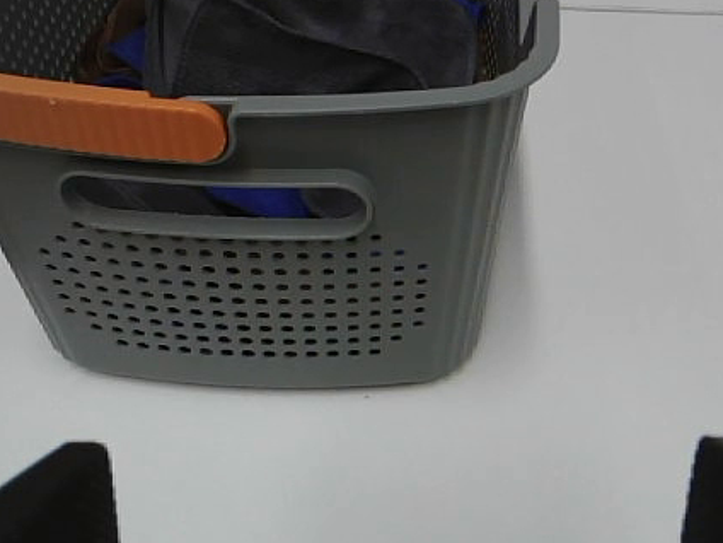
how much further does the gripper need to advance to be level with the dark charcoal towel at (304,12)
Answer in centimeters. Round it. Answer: 43
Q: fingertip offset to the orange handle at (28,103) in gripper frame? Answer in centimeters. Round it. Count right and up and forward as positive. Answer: [-12, 3, 19]
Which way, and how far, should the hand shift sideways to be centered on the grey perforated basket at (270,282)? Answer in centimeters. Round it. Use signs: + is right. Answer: -5
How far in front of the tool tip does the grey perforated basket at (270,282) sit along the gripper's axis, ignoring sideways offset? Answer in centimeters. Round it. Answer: 24
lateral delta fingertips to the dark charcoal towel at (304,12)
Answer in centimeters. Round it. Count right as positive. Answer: -5
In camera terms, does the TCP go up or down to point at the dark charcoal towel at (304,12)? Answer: up
